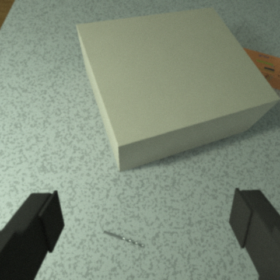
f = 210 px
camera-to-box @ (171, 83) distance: 0.30 meters.
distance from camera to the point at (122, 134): 0.26 meters.
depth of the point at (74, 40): 0.46 meters.
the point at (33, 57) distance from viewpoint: 0.43 meters.
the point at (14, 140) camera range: 0.35 meters.
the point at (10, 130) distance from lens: 0.36 meters.
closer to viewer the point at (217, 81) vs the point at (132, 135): The point at (132, 135).
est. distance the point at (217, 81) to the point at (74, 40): 0.32 meters.
